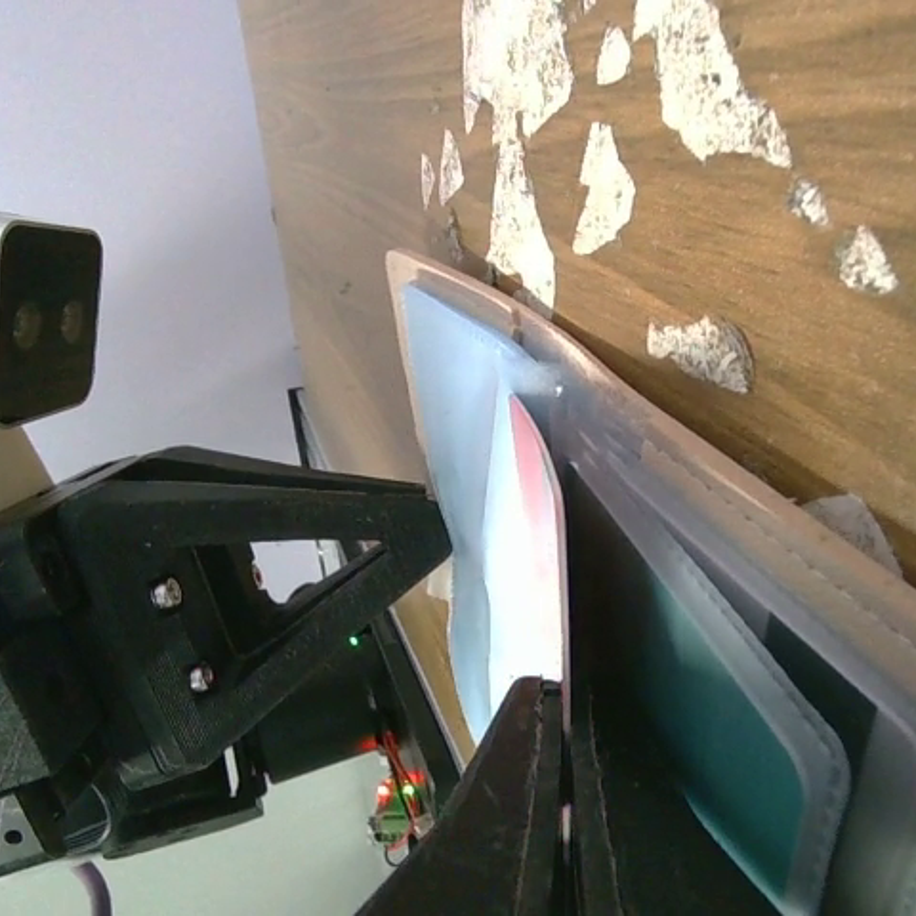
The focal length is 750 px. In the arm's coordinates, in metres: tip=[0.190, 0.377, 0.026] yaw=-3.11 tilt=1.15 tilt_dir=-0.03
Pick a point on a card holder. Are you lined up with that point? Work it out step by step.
Card holder: pixel (758, 762)
Where the gripper would land if it went straight down: (676, 681)
Offset right in the picture ≈ 0.024 m
Offset up in the picture ≈ 0.010 m (as if seen from straight overhead; perspective puts the point's pixel below the landing spot)
Picture right, in the arm's axes = (cos(yaw), sin(yaw)) = (cos(-3.11), sin(-3.11)) = (-1.000, -0.032)
Picture up, in the arm's axes = (-sin(yaw), cos(yaw)) = (0.032, -1.000)
Move = offset right × picture right + offset up × picture up = 0.024 × (-1.000, -0.032) + 0.010 × (0.032, -1.000) = (-0.024, -0.011) m
Goal = tip + move = (0.190, 0.377) + (-0.024, -0.011) = (0.166, 0.366) m
Length of the move = √((-0.024)² + (-0.011)²) = 0.026 m
Lined up (within 0.02 m)? 0.026 ≥ 0.02, so no
